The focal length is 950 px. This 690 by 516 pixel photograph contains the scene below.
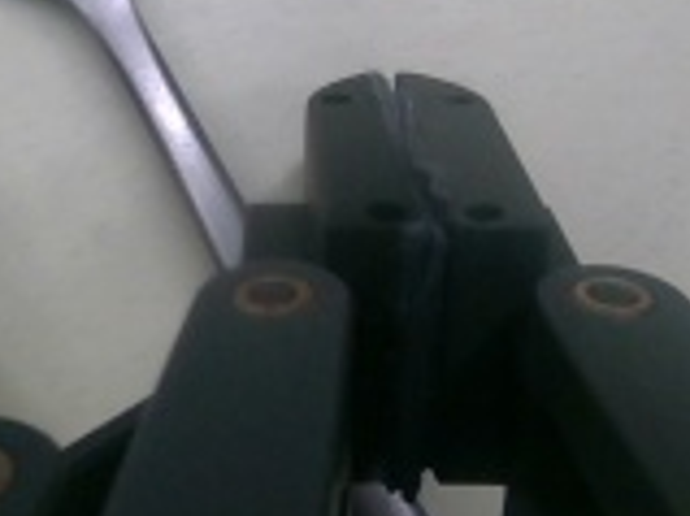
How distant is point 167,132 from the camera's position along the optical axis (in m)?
0.11

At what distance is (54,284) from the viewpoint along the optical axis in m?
0.10

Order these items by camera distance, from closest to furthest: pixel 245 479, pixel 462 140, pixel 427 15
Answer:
pixel 245 479 → pixel 462 140 → pixel 427 15

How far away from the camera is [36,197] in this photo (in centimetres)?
10.5

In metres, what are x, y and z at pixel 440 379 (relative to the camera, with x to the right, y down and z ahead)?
(0.008, 0.011, 0.085)

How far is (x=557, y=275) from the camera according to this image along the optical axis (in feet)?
0.27

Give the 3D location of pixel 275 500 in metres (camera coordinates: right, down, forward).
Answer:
(-0.004, 0.015, 0.057)

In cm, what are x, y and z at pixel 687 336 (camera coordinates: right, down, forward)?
(2.7, 0.6, 7.4)

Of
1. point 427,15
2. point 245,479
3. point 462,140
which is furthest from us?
point 427,15

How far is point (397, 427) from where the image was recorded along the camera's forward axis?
0.09m

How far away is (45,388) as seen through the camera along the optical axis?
0.340ft

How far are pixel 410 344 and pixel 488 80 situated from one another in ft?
0.15

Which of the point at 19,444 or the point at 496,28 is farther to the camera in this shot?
the point at 496,28

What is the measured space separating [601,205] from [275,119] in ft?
0.14

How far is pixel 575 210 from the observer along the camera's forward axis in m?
0.12

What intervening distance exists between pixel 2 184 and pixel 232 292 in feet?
0.14

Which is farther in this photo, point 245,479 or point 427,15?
point 427,15

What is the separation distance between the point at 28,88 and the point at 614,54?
0.07 metres

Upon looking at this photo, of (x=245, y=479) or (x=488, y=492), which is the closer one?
(x=245, y=479)

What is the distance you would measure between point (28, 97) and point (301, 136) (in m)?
0.03

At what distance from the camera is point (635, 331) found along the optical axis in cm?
7.4

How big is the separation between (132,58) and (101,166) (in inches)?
0.51

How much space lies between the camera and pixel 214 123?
110 millimetres
